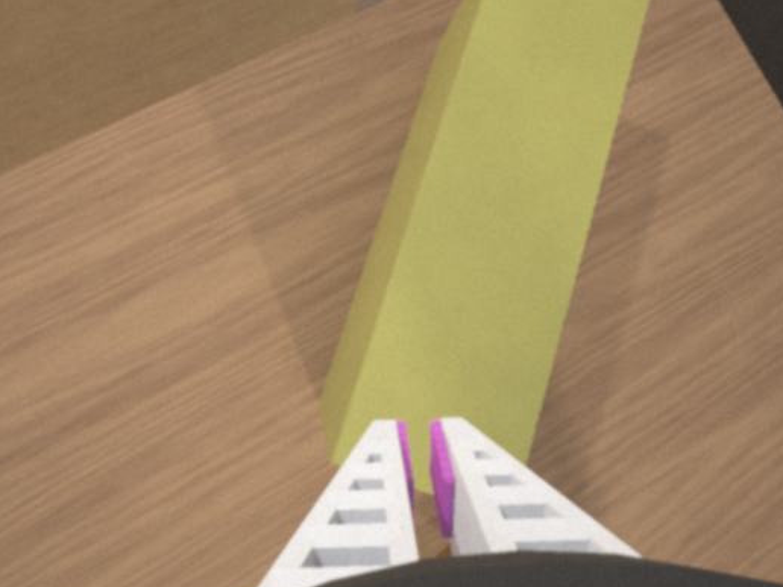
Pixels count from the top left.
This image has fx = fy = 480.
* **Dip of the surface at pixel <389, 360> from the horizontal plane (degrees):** 0
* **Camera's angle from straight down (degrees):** 11
